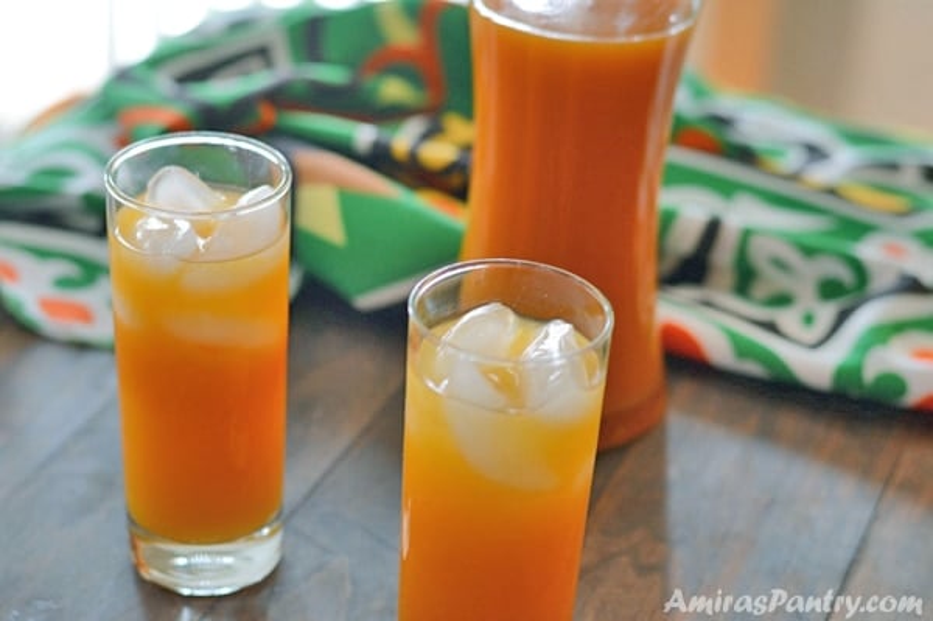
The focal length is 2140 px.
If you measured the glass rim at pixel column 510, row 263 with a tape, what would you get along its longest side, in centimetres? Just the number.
6.5
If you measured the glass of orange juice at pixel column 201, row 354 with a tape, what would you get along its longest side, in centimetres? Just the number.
15.2
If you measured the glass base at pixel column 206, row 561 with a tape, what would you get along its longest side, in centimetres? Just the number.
5.0
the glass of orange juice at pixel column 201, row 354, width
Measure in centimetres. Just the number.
5.6
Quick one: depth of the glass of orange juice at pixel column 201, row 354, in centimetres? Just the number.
69.4
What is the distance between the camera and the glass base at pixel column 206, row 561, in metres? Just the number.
0.726
